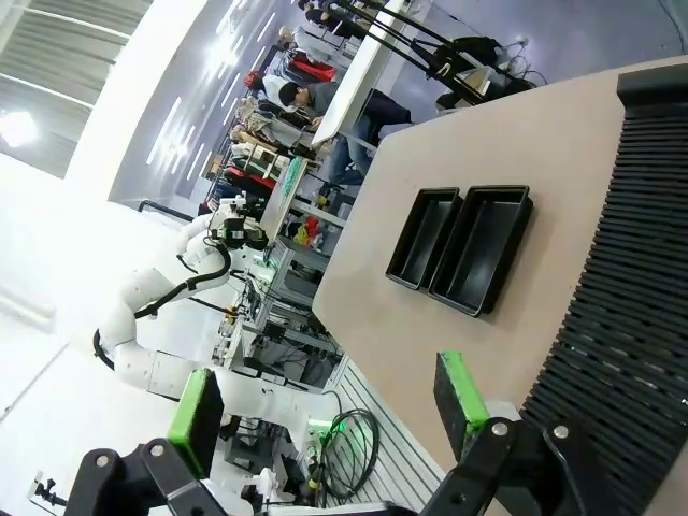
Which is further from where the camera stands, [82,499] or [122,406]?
[122,406]

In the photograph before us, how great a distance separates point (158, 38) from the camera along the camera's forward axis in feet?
10.917

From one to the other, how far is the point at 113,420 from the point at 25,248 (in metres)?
2.172

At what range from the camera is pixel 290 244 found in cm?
282.3

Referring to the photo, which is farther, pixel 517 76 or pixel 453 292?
pixel 517 76

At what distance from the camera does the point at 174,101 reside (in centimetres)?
433.4

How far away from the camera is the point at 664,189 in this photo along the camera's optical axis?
0.280 meters

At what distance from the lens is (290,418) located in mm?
1011

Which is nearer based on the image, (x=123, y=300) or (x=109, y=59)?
(x=123, y=300)

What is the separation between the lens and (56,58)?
297.2 cm

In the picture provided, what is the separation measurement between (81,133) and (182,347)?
2661 mm

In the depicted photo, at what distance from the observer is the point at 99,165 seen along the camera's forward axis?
3.448 m

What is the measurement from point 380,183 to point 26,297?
441.6cm

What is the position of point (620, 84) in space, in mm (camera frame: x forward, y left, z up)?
(329, -316, 210)

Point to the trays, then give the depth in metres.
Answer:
(461, 245), 0.597 metres

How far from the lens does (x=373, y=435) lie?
869mm

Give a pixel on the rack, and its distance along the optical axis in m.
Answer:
(633,270), 0.296 m

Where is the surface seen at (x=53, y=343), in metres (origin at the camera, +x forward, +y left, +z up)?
(3.370, 3.214, -0.835)

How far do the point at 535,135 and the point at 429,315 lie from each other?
335mm
